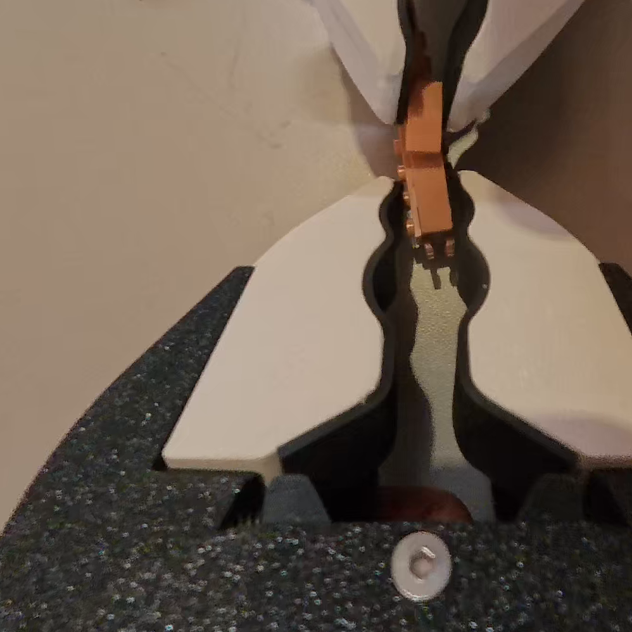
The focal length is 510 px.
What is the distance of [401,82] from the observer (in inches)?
3.93

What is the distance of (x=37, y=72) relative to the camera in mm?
183

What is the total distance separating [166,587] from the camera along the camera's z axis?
0.191 ft

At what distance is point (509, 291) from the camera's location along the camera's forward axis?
84mm

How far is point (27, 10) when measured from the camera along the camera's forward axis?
186mm

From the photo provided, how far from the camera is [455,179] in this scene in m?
0.115

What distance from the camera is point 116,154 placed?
0.566 ft

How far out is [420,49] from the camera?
4.59 inches

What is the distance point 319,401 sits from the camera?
0.075 meters
